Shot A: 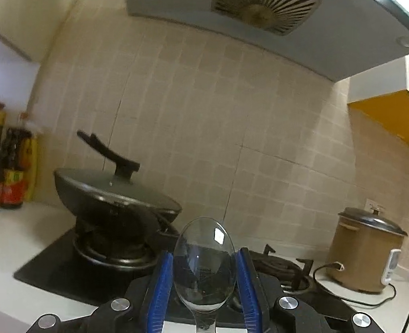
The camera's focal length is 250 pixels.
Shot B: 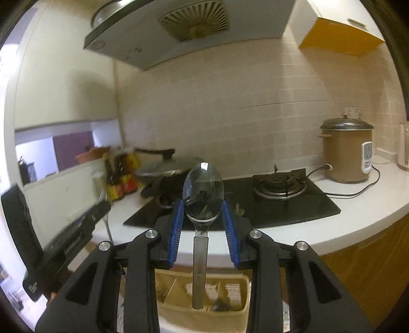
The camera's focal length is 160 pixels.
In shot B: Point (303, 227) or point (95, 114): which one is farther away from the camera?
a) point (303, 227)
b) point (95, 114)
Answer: b) point (95, 114)
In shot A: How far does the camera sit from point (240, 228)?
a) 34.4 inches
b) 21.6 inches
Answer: a) 34.4 inches
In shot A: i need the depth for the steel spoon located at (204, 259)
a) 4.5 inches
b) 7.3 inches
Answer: a) 4.5 inches
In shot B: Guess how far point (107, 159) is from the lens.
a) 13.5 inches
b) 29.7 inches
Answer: b) 29.7 inches
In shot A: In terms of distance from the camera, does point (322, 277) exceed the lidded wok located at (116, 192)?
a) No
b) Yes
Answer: b) Yes
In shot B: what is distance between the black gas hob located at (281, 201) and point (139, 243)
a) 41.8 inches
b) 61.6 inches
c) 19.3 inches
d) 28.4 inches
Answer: c) 19.3 inches
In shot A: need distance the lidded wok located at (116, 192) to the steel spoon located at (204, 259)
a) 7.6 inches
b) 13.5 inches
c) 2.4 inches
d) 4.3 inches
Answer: b) 13.5 inches
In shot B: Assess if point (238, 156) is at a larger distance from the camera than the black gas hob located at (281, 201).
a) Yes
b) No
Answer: a) Yes
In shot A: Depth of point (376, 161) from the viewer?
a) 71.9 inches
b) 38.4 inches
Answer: b) 38.4 inches
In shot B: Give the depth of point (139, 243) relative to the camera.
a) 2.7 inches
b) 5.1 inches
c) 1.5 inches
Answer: a) 2.7 inches
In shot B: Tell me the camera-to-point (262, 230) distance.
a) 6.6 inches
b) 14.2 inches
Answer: b) 14.2 inches
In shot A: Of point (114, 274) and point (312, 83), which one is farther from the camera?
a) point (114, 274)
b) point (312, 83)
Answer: b) point (312, 83)
